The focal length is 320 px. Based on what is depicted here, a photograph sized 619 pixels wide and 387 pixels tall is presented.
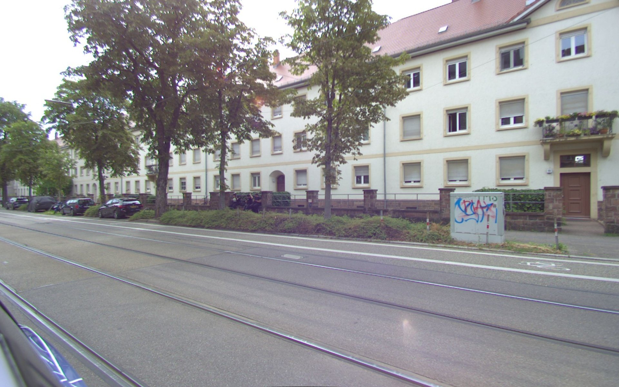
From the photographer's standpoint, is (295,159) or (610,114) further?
(295,159)

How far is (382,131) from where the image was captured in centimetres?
2184

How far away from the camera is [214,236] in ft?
41.4

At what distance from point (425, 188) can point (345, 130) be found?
10343mm

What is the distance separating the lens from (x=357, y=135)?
1219 centimetres

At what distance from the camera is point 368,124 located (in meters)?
13.6

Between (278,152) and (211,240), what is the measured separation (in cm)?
2294

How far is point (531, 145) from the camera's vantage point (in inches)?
664

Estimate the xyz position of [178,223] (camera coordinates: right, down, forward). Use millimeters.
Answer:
(-6727, 1627, 17158)

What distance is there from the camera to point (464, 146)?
61.7 feet

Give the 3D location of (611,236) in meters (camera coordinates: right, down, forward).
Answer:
(9.97, 1.40, 10.46)

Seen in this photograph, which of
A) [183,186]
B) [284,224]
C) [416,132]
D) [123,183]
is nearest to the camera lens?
[284,224]

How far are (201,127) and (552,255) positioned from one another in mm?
18698

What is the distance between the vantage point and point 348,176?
23.4m

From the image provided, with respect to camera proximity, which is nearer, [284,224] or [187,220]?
[284,224]

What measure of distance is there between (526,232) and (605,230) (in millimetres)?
3119

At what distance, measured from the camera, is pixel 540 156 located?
1660 centimetres

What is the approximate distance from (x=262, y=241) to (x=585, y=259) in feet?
28.1

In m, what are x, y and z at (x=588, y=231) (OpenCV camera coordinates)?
(10.25, 1.38, 11.63)

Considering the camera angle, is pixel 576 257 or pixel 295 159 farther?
pixel 295 159

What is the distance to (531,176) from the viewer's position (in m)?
16.8

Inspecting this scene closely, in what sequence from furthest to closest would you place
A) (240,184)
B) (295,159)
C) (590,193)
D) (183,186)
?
(183,186) > (240,184) > (295,159) > (590,193)

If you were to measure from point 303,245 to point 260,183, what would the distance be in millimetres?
19957
